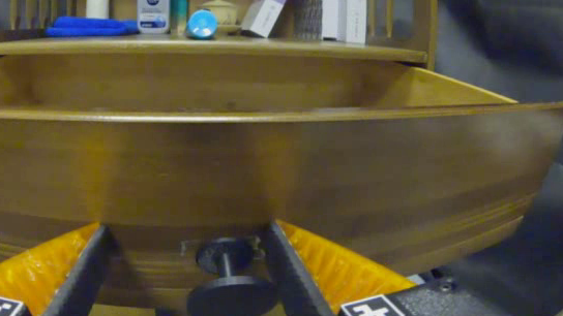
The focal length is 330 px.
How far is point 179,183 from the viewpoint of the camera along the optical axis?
0.437 ft

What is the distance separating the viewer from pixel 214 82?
0.404 metres

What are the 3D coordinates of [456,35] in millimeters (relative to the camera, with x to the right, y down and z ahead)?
(592, -393, 887)

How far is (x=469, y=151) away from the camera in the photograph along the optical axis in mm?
176

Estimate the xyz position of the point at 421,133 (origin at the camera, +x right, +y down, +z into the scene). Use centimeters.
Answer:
(7.1, -1.0, 15.5)

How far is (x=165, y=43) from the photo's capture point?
0.936 feet

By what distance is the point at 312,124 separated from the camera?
0.135 metres

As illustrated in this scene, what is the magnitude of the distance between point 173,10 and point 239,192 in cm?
56.5

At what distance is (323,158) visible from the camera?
0.145 meters

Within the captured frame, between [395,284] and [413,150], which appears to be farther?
[413,150]

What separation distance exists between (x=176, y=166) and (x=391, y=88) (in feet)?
1.155

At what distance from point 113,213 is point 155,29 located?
1.756 feet

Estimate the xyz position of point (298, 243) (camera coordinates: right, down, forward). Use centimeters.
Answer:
(0.9, 4.2, 13.9)

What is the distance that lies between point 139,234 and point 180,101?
0.299 m

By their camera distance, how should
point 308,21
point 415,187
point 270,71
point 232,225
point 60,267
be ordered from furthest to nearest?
1. point 308,21
2. point 270,71
3. point 415,187
4. point 232,225
5. point 60,267

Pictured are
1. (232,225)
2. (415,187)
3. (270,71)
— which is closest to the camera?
(232,225)

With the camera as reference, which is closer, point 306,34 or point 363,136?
point 363,136

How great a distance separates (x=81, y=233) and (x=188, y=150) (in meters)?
0.066

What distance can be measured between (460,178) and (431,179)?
29 millimetres

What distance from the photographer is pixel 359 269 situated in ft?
0.374

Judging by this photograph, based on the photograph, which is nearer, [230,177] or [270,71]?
[230,177]

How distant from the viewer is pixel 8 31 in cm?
29.0

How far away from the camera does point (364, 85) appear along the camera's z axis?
0.461 metres
